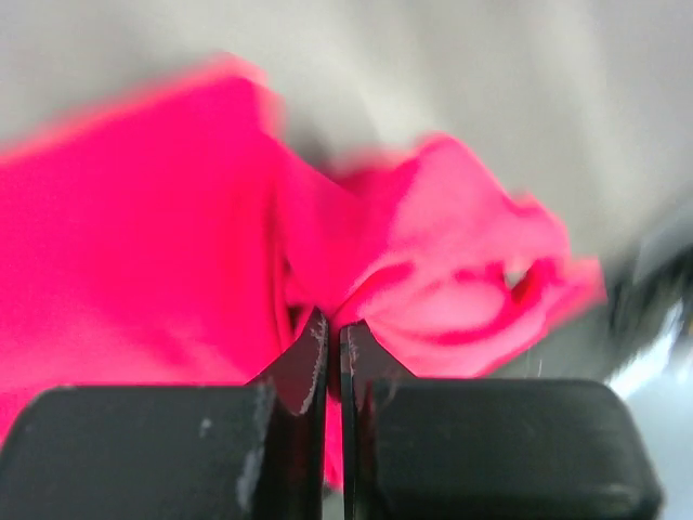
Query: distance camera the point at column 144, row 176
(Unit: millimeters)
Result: 214 mm
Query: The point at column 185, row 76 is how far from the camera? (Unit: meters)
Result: 0.216 m
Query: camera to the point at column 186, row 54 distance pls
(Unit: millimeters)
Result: 214 mm
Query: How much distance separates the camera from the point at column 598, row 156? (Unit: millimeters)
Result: 330 mm
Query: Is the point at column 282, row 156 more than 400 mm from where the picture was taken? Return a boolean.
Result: False
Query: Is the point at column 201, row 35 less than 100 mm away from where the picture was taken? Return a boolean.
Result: False
